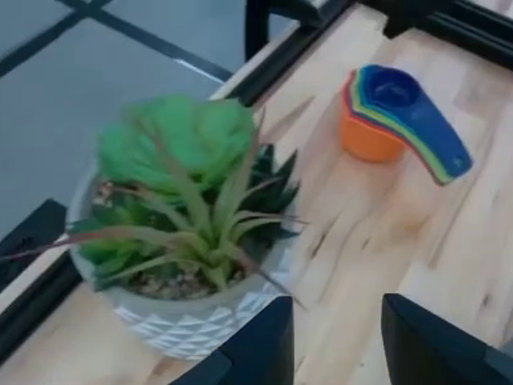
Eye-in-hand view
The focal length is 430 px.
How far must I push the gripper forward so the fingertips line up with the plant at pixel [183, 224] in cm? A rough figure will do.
About 10 centimeters
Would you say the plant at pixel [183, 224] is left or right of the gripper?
Left
